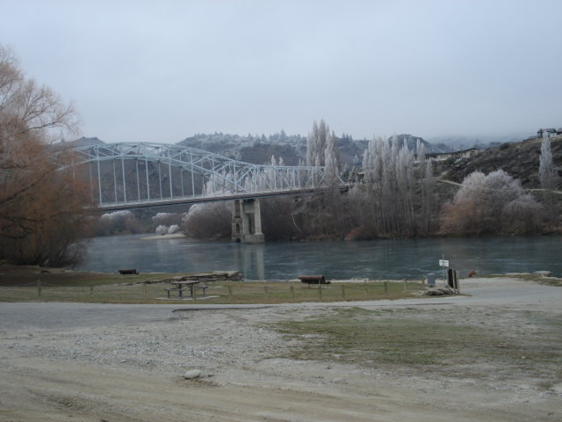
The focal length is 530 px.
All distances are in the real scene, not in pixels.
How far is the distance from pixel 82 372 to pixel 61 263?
3430 cm

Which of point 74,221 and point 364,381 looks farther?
point 74,221

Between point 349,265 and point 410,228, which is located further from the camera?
point 410,228

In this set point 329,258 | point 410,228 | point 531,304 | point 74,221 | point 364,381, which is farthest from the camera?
point 410,228

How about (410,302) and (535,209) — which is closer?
(410,302)

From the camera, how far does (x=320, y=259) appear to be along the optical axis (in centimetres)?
4841

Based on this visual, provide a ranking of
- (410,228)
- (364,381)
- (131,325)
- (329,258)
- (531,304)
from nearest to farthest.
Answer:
(364,381)
(131,325)
(531,304)
(329,258)
(410,228)

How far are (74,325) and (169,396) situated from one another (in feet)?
18.8

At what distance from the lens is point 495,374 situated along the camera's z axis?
23.7 ft

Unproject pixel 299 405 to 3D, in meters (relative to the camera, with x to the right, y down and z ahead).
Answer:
(0.21, 2.18, 5.90)

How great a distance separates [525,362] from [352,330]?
3.48 metres

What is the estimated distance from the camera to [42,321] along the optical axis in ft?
37.7

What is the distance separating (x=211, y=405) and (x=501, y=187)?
73588mm

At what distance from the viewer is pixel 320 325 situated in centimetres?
1127

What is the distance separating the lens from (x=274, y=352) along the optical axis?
8602 mm

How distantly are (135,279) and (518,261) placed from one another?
26081mm

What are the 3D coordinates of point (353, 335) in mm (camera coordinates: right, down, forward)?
(1375, 2359, 10016)

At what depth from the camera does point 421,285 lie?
24.2m

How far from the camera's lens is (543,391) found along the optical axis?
6.46m

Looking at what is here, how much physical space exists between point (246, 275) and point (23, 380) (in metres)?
31.6

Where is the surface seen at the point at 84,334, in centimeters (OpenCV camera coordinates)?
(-371, 233, 997)

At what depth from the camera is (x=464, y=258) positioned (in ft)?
137

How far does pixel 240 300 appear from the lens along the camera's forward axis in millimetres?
17156
